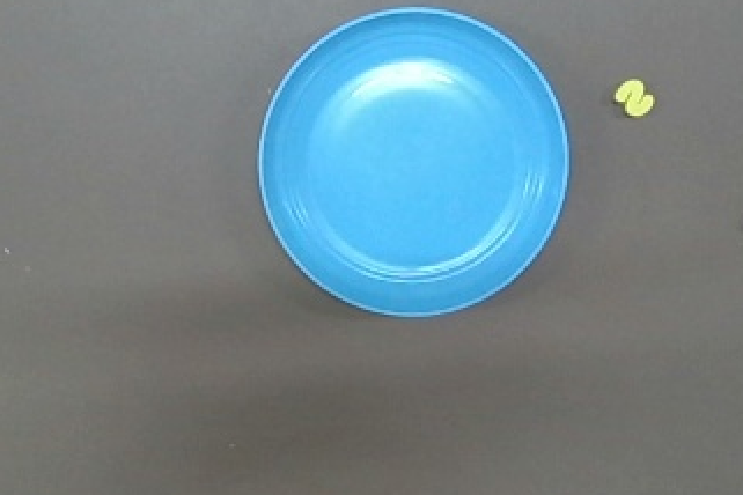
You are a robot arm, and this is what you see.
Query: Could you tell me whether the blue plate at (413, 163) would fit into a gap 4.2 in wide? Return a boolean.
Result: false
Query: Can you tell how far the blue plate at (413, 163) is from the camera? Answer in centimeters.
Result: around 59 cm
